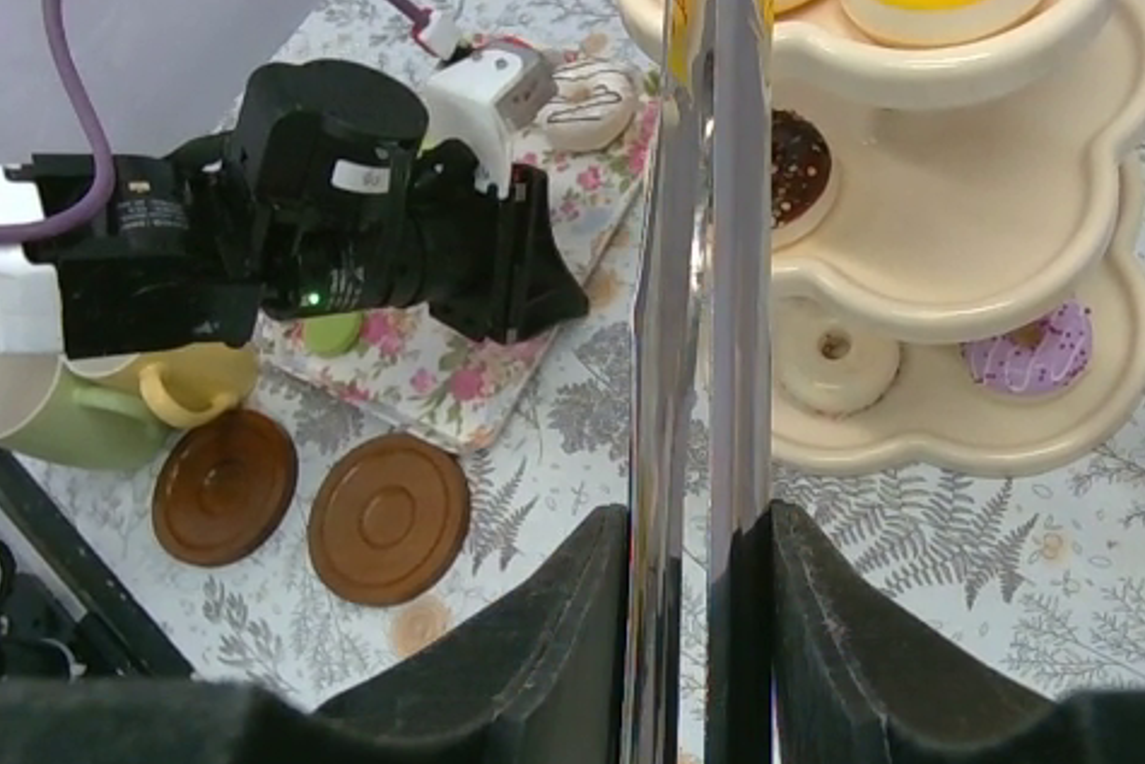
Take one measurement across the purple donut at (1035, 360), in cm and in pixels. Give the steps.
Physical size ≈ 6.2 cm
Edges: (977, 381), (1091, 335)
Size in the image = sqrt((1091 - 977)^2 + (381 - 335)^2) = 123 px
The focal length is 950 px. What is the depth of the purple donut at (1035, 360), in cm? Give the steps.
Distance = focal length * physical size / size in the image = 950 * 6.2 / 123 = 47.9 cm
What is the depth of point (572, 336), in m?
0.612
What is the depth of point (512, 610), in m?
0.098
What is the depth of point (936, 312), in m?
0.384
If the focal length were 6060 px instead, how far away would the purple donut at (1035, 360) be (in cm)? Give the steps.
Distance = focal length * physical size / size in the image = 6060 * 6.2 / 123 = 305.5 cm
